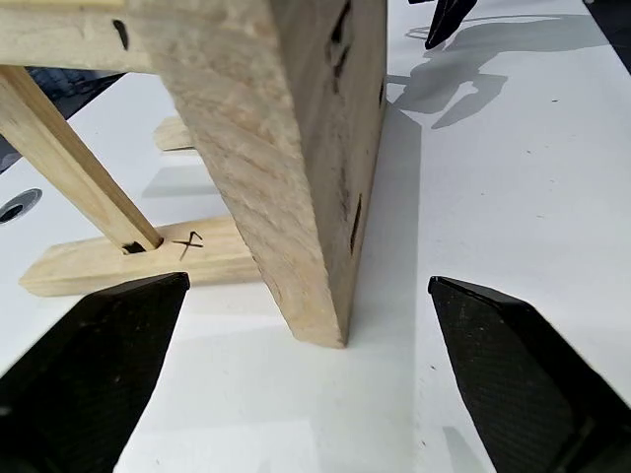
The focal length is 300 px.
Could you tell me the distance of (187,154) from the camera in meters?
0.31

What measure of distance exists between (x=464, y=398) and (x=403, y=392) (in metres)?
0.06

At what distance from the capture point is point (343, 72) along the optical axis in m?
0.11

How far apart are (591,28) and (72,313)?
18.03 inches

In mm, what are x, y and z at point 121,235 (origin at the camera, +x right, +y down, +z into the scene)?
(-124, -15, 193)

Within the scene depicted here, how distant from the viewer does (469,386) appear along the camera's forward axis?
7.6 cm

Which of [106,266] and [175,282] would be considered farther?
[106,266]

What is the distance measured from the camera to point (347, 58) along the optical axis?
11.2cm

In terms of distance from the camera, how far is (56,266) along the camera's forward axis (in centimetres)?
21.4

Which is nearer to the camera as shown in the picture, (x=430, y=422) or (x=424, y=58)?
(x=430, y=422)

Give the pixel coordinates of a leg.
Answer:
(138, 260)

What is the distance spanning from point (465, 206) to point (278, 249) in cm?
13.9

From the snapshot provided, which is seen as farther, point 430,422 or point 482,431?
point 430,422

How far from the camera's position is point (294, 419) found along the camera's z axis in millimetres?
132

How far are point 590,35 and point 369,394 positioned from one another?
1.270 feet

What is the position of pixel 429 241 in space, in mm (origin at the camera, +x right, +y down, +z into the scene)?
(67, -10, 177)

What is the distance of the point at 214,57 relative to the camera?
64mm

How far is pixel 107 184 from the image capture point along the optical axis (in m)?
0.17
